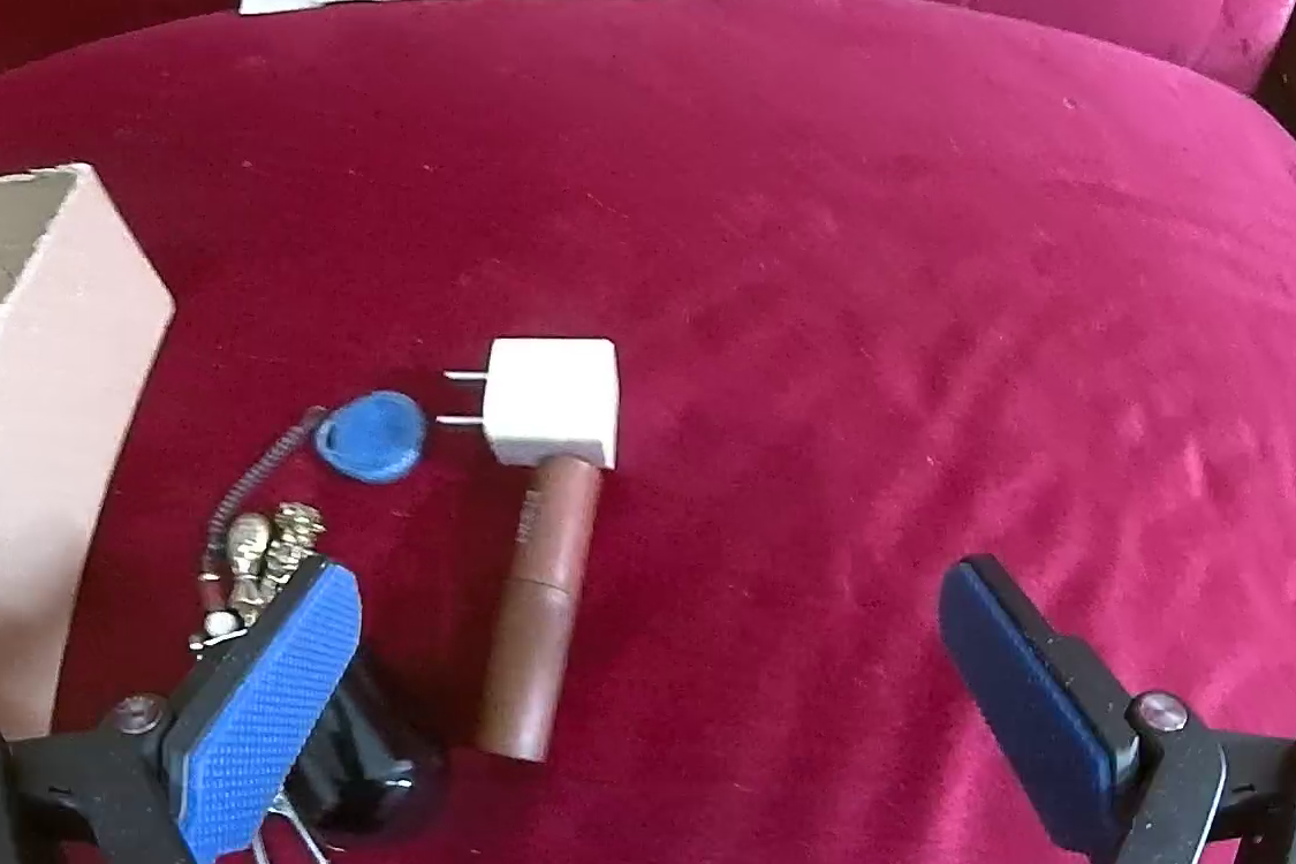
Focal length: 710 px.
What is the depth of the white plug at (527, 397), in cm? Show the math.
True size ≈ 3.2 cm
Edges: (525, 466), (530, 338)
Size in pixels = √((530 - 525)² + (466 - 338)²) = 128 px
Depth = focal length · true size / size in pixels = 710 · 3.2 / 128 = 17.8 cm
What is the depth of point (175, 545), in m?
0.17
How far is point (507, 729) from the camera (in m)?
0.14
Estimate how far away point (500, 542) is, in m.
0.17
